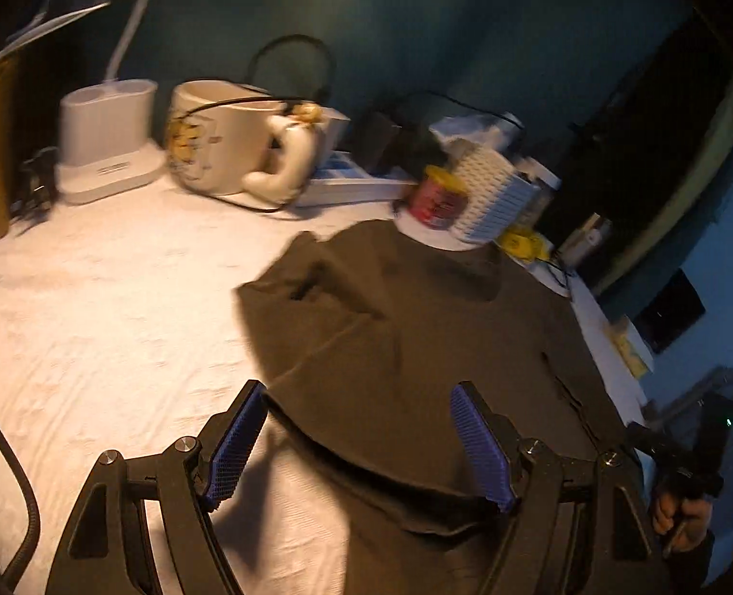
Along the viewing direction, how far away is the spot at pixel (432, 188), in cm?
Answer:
Approximately 32 cm.
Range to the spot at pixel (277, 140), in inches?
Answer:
That's 8 in.
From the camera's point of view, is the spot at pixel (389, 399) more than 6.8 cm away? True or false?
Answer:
true
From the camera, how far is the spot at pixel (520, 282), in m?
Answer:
That's 0.34 m.
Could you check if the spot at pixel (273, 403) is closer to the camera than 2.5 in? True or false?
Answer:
false
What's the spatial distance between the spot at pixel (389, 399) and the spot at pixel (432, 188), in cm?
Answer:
Just about 25 cm.
